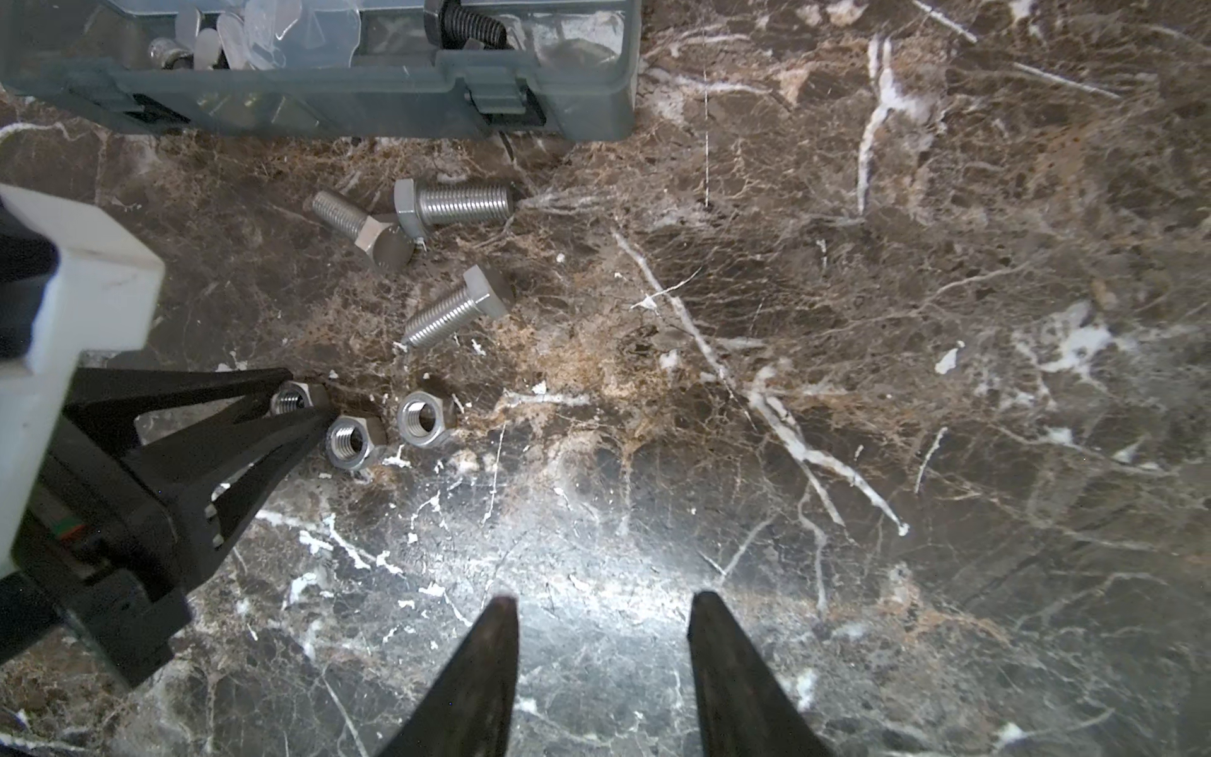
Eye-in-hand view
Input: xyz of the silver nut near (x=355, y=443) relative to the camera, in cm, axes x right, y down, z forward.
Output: -12.6, 3.2, 21.7
